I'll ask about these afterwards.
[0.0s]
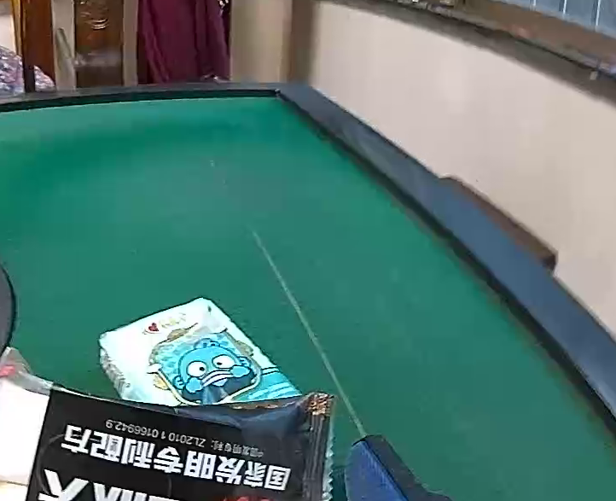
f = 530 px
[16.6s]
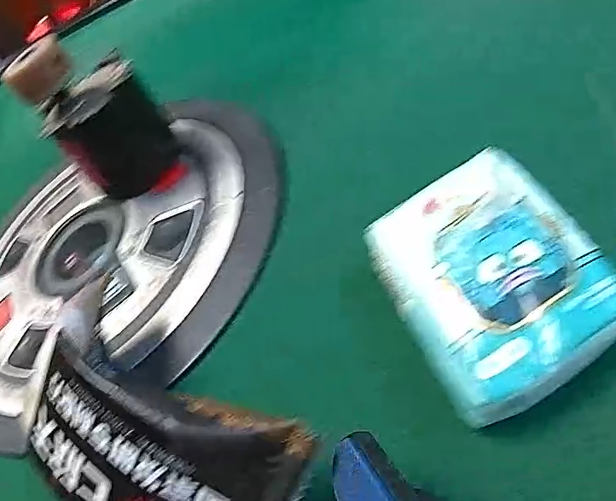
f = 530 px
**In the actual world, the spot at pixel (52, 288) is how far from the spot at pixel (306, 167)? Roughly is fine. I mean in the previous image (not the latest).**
It comes to 254 mm.

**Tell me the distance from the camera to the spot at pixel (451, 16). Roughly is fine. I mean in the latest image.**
It's roughly 267 mm from the lens.

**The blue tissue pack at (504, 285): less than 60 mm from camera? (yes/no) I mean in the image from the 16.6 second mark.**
no

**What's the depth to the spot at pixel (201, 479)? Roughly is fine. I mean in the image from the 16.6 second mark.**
118 mm or so.

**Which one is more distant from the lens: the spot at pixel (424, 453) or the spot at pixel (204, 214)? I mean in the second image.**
The spot at pixel (204, 214) lies farther out.

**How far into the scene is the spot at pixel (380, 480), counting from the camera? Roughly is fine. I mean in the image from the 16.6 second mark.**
About 96 mm from the camera.

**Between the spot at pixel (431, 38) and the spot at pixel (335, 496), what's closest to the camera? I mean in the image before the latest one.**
The spot at pixel (335, 496) is closer.

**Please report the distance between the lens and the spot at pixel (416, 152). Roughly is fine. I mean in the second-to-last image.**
About 1504 mm.

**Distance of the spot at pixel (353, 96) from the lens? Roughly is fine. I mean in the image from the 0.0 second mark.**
It's about 1773 mm away.

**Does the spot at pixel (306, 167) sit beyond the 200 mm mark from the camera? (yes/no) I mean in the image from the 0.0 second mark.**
yes

